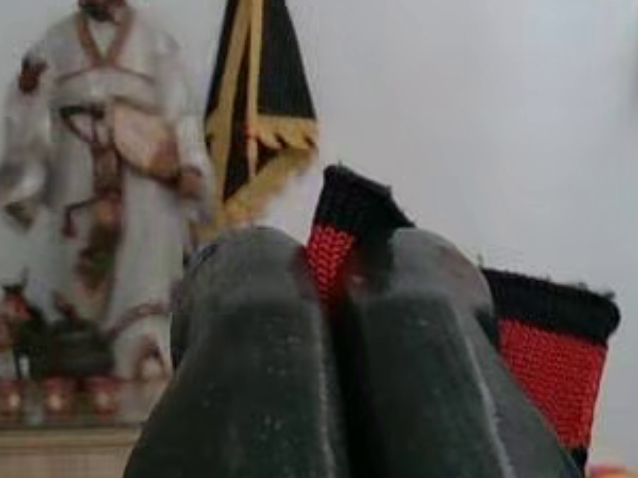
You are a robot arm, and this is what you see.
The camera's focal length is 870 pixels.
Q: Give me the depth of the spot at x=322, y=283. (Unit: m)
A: 0.088
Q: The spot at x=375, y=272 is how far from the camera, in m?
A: 0.083
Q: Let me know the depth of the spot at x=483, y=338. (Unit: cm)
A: 7.5
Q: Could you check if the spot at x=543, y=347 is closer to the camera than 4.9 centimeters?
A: no
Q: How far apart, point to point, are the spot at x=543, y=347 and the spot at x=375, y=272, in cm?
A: 4.0
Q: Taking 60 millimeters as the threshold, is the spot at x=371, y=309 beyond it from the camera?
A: yes
